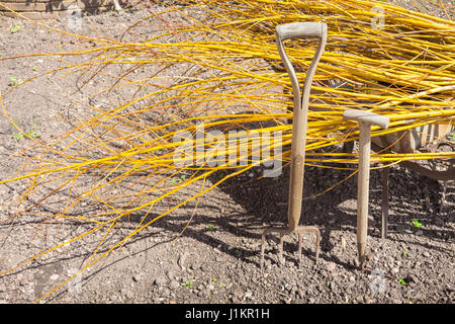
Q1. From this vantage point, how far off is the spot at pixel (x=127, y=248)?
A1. 2.741 metres

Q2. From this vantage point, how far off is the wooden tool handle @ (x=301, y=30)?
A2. 1.992 metres

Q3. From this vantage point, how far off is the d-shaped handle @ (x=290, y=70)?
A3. 2.032 metres

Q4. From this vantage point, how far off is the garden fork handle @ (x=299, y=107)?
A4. 2.064 metres

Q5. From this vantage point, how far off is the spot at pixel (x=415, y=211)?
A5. 2.986 metres

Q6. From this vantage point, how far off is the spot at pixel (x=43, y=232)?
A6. 2.799 metres

